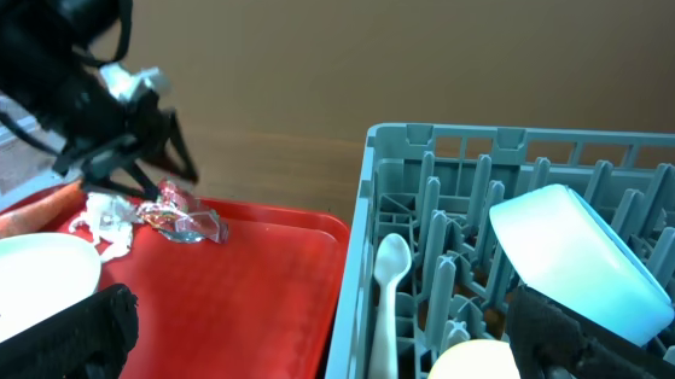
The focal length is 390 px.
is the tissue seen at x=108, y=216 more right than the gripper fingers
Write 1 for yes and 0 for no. 0
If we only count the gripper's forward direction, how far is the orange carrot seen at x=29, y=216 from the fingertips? Close to 11.0 inches.
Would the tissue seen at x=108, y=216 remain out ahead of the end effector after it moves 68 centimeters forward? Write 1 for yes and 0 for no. 0
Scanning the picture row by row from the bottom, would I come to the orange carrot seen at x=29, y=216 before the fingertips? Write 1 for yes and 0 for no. 0.
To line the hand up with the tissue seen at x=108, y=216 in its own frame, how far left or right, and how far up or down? You'd move 9.2 inches to the left and 6.3 inches down.
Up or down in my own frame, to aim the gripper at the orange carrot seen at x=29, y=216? Move down.
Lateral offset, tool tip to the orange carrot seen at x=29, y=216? Looks like 12.4 inches to the left.
